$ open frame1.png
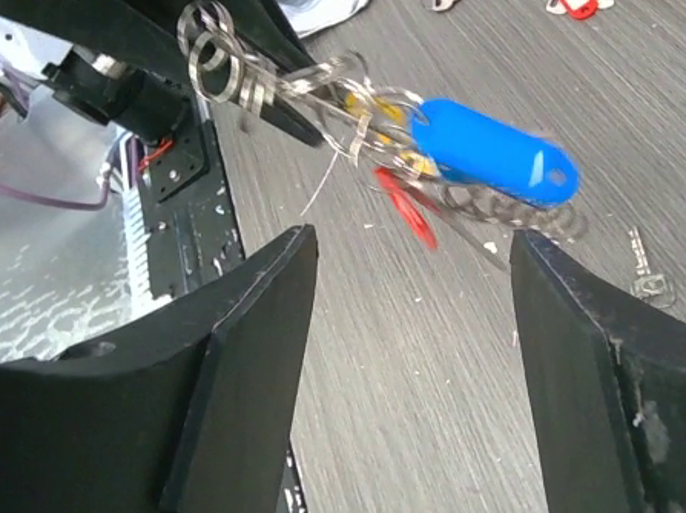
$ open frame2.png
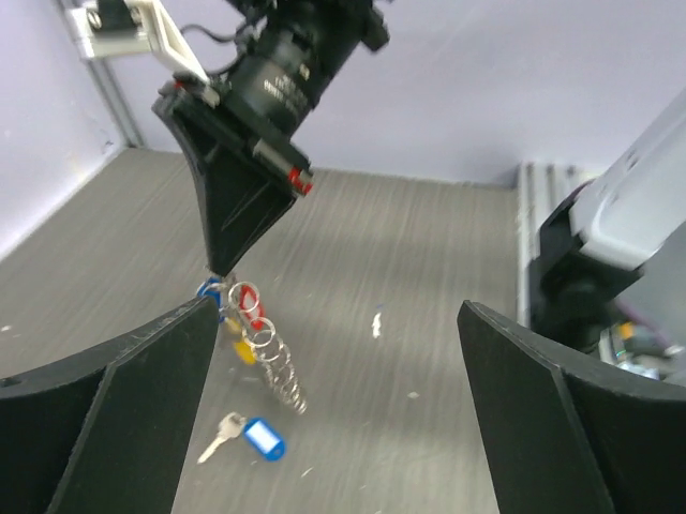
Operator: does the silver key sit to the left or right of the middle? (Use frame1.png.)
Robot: right
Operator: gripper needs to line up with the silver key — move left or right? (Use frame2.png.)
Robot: left
